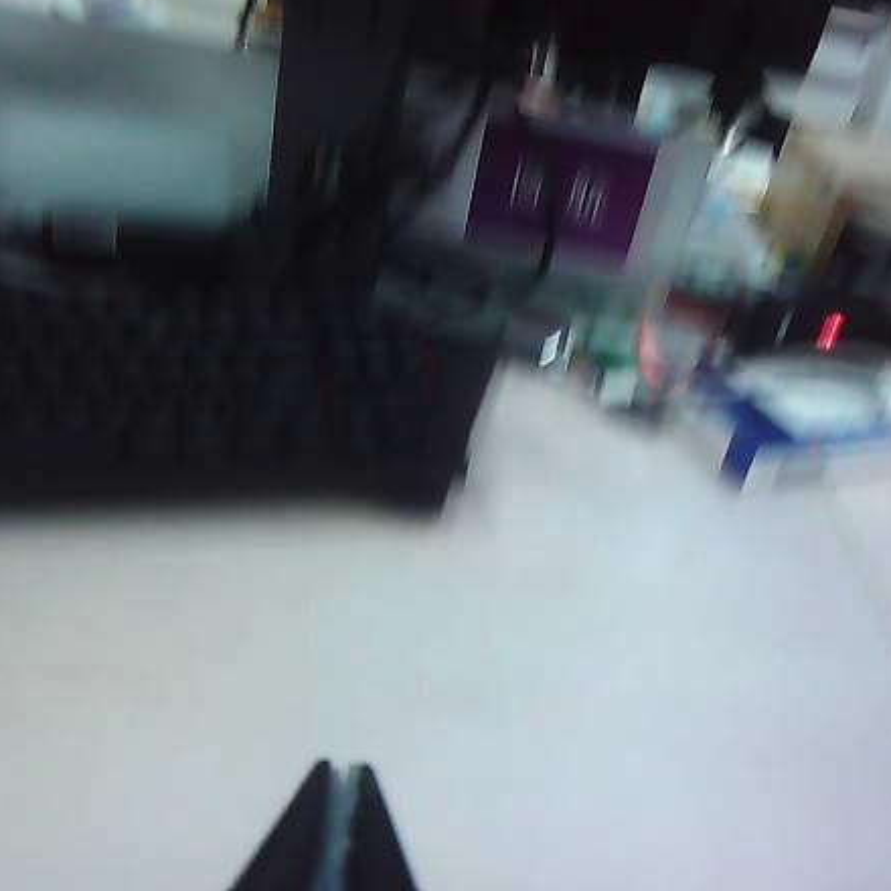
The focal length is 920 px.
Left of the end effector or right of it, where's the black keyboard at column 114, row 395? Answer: left
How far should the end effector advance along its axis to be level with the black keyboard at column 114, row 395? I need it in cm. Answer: 32.6
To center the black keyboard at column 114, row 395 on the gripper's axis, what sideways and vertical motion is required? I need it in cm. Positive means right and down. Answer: [-14.8, 13.1]
